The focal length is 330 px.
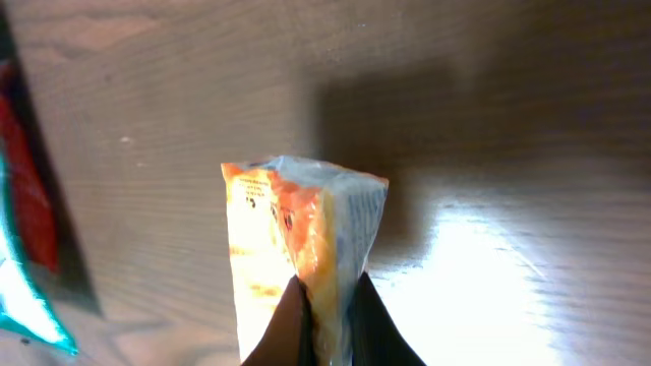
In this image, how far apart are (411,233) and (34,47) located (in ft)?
0.884

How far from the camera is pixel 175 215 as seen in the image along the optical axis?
7.57 inches

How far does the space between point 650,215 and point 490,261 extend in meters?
0.044

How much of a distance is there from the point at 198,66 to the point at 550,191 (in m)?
0.152

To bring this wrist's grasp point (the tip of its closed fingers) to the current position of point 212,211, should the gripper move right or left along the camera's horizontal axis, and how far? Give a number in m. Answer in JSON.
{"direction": "left", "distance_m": 0.059}

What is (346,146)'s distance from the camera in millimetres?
130

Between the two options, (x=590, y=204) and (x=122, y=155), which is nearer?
(x=590, y=204)

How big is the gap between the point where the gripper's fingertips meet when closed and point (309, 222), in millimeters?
31

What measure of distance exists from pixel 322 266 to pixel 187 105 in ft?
0.416

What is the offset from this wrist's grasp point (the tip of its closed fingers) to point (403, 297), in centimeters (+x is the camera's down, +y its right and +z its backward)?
(1.3, 3.3, -4.0)

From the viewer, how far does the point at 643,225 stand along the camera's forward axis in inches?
3.65

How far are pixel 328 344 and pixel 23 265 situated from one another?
0.263 meters

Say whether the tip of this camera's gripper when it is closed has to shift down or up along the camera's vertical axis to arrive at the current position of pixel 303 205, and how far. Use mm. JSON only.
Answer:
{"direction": "up", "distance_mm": 29}

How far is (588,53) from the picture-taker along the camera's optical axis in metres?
0.089

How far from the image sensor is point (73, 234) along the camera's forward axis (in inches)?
10.24

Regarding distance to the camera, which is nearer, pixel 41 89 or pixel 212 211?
pixel 212 211

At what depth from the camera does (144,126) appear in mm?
185

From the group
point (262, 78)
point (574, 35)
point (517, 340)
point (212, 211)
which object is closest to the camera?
point (574, 35)

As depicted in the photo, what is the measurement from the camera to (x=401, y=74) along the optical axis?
114mm

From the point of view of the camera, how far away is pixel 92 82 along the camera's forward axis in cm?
19.9

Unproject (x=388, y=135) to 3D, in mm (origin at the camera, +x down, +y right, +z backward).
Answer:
(-17, 24, -121)

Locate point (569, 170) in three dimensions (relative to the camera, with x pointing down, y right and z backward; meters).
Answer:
(-0.003, 0.074, -0.098)

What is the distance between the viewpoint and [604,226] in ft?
0.318

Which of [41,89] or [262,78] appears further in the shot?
[41,89]

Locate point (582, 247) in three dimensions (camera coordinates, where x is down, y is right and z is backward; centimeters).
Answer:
(2.0, 8.0, -10.1)

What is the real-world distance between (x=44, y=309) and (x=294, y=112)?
0.251 m

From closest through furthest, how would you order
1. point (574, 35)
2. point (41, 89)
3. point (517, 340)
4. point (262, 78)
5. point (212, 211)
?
point (574, 35), point (517, 340), point (262, 78), point (212, 211), point (41, 89)
